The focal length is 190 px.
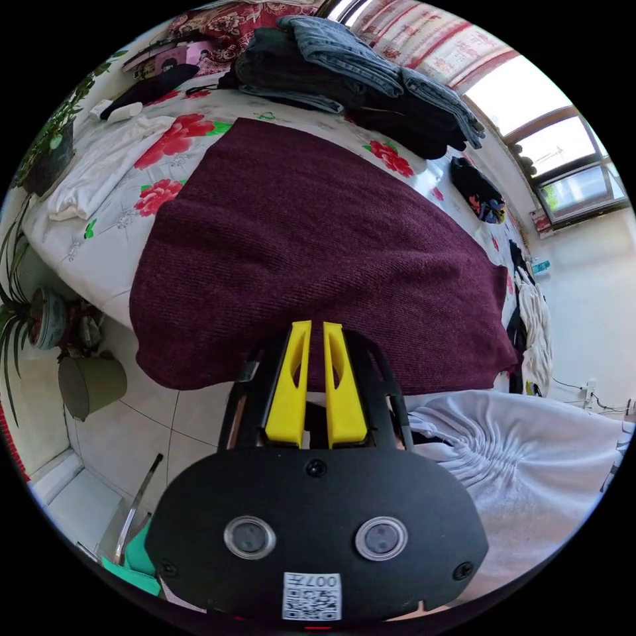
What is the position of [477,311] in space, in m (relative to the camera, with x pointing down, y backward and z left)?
(-0.033, -0.408, -0.429)

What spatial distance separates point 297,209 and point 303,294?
0.146 metres

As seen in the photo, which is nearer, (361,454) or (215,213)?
(361,454)

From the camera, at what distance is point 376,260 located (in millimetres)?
291

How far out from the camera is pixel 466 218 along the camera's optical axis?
0.508m

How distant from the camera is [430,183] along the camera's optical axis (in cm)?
44.7

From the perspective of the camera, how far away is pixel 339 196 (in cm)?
29.1

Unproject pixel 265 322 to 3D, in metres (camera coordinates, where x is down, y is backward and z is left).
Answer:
(-0.001, -0.213, 0.065)

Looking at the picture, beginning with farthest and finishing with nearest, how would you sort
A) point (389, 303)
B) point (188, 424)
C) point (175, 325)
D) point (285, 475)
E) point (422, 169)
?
point (188, 424), point (422, 169), point (389, 303), point (175, 325), point (285, 475)

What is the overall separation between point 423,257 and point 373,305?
170 millimetres

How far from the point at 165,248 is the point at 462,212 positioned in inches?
33.96

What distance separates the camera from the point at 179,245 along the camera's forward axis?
7.43 inches

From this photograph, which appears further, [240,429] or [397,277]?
[397,277]

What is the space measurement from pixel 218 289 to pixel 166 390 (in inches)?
45.37

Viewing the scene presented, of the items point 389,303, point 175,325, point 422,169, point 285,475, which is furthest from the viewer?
point 422,169

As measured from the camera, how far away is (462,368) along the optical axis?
35.3 centimetres

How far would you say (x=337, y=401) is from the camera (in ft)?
0.241

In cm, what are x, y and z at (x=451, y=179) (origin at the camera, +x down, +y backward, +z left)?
(-62.6, -54.2, -56.3)

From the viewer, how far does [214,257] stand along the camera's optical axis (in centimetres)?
20.5

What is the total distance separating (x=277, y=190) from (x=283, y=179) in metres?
0.030

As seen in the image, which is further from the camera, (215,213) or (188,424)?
(188,424)

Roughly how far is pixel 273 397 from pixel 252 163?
36.4 centimetres

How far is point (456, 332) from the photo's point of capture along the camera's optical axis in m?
0.355
